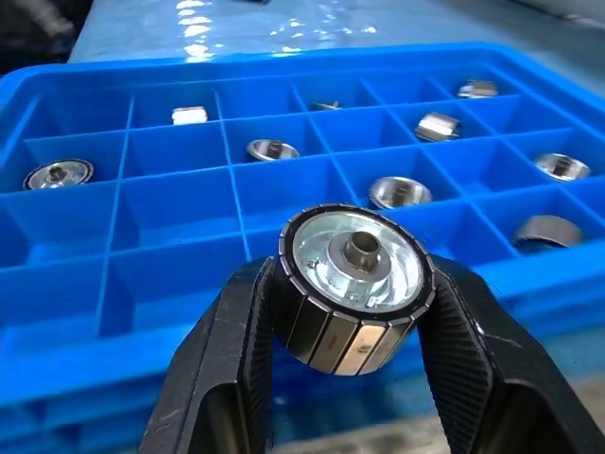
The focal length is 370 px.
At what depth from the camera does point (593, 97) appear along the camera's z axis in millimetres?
237

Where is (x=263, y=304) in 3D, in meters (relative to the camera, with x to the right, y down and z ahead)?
(-0.007, 0.016, 0.078)

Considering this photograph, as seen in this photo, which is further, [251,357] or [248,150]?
[248,150]

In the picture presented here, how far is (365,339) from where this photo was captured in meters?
0.078

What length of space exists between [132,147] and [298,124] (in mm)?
99

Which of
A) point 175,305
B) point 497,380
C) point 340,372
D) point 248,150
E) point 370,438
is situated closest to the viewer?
point 497,380

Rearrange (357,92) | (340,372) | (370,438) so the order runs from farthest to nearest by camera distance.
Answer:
1. (357,92)
2. (370,438)
3. (340,372)

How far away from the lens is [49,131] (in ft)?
0.758

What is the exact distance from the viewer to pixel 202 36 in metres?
0.469

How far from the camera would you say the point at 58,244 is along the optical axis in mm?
188

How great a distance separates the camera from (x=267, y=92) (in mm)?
264

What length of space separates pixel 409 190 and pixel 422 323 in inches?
4.83

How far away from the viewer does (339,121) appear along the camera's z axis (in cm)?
23.8

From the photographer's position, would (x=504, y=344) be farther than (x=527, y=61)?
No

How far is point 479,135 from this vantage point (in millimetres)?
240

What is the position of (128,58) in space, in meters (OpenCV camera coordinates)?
(-0.186, -0.189, 0.405)

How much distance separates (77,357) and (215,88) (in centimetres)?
20.5

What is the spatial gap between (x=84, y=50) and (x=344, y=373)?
0.475m

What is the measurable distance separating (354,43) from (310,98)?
0.854 feet

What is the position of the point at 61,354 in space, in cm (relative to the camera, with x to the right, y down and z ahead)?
(-6.1, 3.3, 9.6)

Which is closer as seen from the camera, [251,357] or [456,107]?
[251,357]

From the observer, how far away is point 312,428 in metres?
0.130
